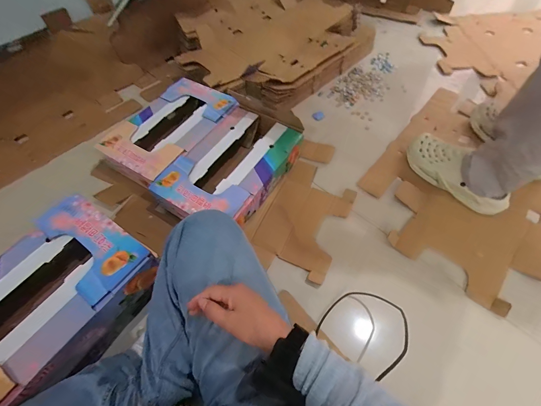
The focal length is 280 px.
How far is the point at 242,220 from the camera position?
734mm

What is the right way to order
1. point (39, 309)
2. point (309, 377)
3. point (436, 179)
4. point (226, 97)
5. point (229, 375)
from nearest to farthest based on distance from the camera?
point (309, 377)
point (229, 375)
point (39, 309)
point (436, 179)
point (226, 97)

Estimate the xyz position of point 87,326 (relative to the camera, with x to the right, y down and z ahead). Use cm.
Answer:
(-32.0, 21.5, 49.1)

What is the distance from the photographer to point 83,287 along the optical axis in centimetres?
51.1

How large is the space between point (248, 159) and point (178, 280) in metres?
0.44

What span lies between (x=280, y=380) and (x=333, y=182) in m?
0.58

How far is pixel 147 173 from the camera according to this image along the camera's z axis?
0.78 metres

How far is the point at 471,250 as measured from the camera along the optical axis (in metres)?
0.72

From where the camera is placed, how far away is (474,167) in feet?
2.28

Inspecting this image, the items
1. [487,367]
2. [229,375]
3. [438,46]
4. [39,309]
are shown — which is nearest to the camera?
[229,375]

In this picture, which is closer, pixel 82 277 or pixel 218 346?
pixel 218 346

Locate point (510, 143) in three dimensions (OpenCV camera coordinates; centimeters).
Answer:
(48.7, -12.1, 57.1)

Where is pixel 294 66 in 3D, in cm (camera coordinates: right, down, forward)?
(9.1, -51.1, 105.1)

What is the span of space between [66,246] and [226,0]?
121.1 centimetres

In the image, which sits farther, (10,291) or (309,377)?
(10,291)

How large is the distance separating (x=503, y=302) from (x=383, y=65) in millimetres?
964

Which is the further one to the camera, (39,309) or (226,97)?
(226,97)

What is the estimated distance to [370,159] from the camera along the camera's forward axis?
0.90 metres

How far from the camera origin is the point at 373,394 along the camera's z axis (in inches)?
11.28

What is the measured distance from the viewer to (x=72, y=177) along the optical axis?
2.882 feet

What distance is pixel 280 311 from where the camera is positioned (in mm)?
453

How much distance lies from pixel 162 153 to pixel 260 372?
62.0cm

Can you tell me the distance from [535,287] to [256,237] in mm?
687
